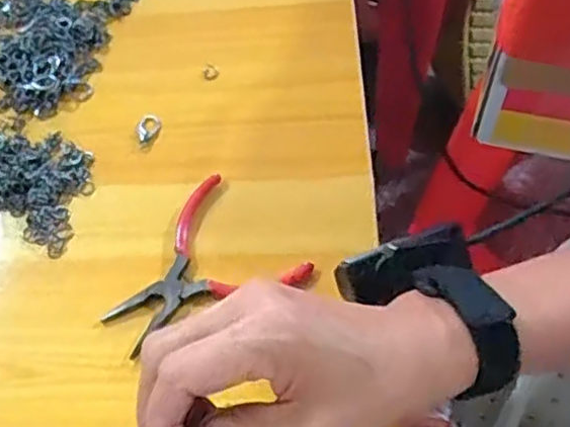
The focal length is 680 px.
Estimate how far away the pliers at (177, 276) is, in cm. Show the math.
Edge pixels: (101, 322), (314, 265)
Physical size parallel to the image plane ≈ 12.9 cm
Size in the image = √((314 - 101)² + (322 - 265)²) = 220 px
Distance = focal length × physical size / size in the image = 680 × 12.9 / 220 = 39.9 cm
